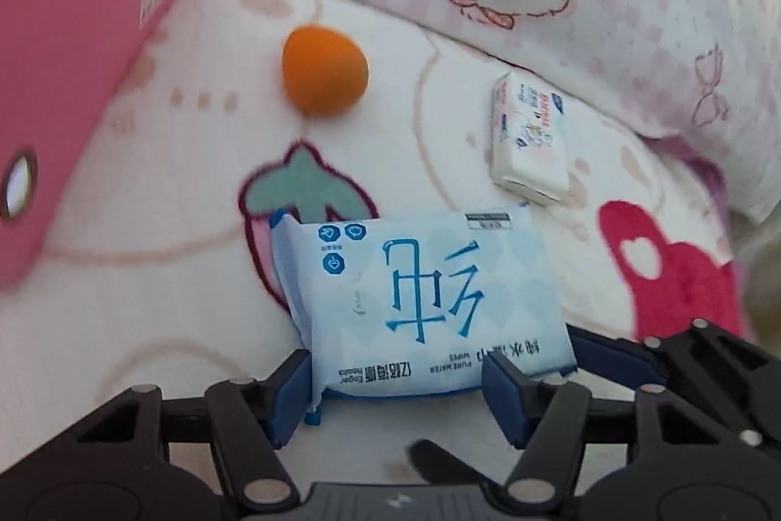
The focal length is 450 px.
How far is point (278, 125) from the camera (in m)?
0.20
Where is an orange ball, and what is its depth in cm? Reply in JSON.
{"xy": [323, 67], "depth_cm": 19.0}
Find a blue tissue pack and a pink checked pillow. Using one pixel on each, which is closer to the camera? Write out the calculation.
Blue tissue pack: pixel (396, 306), depth ≈ 15.7 cm
Pink checked pillow: pixel (687, 9), depth ≈ 27.4 cm
Comparison: 15.7 < 27.4
Answer: blue tissue pack
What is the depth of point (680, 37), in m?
0.28
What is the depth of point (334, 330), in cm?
14.9
